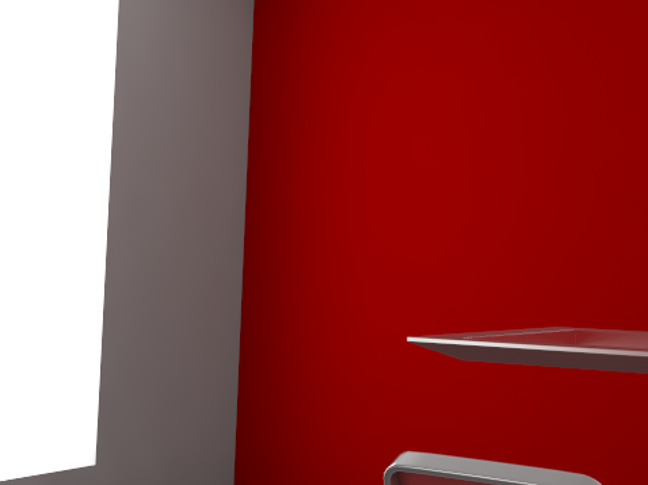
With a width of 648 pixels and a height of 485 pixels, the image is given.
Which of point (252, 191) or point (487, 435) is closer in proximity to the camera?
point (487, 435)

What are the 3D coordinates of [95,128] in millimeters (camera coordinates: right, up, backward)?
(-969, 492, -5244)

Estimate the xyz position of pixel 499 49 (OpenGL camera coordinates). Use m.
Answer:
(0.76, 0.84, -5.14)

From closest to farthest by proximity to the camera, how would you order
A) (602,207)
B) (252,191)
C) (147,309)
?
(602,207) → (147,309) → (252,191)

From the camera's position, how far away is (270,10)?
5.87 metres

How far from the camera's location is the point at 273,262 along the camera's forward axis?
229 inches

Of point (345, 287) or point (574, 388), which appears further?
point (345, 287)

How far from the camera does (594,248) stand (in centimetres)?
486

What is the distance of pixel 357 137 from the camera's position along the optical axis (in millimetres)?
5551

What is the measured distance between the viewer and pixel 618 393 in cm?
478

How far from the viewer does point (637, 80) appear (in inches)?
188

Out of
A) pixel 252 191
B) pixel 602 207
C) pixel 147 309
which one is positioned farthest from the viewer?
pixel 252 191

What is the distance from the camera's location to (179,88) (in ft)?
18.1

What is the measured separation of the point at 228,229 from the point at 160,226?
0.46 m

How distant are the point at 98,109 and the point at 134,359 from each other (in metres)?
1.09

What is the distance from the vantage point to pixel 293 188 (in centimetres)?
575

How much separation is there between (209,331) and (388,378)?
2.95ft

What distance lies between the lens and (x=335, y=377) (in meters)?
5.57

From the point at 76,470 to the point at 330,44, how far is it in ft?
7.23

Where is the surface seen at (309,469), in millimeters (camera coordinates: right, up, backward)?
(-60, -1043, -5638)

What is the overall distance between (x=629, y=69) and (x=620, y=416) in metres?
1.41

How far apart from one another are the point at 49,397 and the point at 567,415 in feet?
7.23

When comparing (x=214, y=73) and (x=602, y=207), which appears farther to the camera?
(x=214, y=73)
